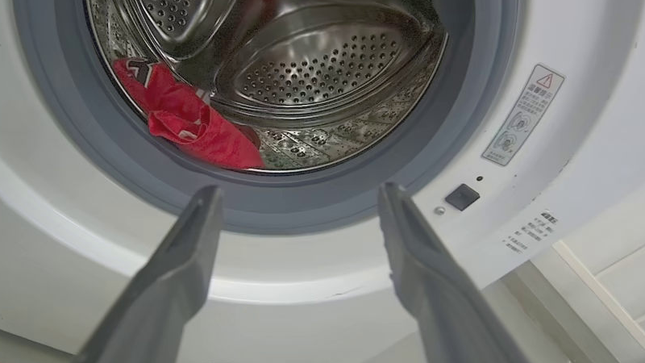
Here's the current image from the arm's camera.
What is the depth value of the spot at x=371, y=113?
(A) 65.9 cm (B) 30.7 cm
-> A
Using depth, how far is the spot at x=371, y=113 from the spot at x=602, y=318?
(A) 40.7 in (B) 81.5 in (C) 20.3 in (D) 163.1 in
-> B
